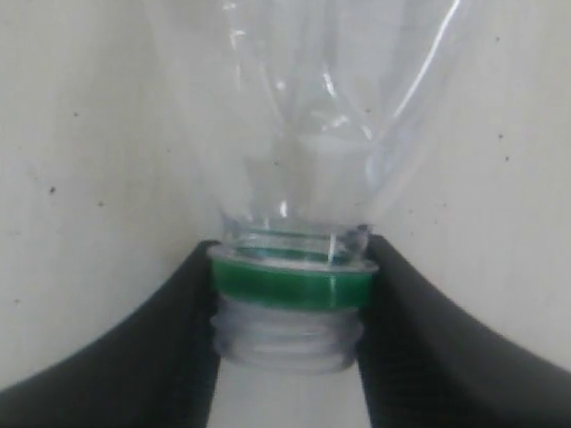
Ranking pixel (376, 423) and pixel (371, 104) by depth, the farther comes out as pixel (371, 104).
By my estimate, pixel (195, 210) is 13 centimetres from the camera.
Comparing pixel (514, 395) with pixel (32, 35), the nearer to the camera is pixel (514, 395).
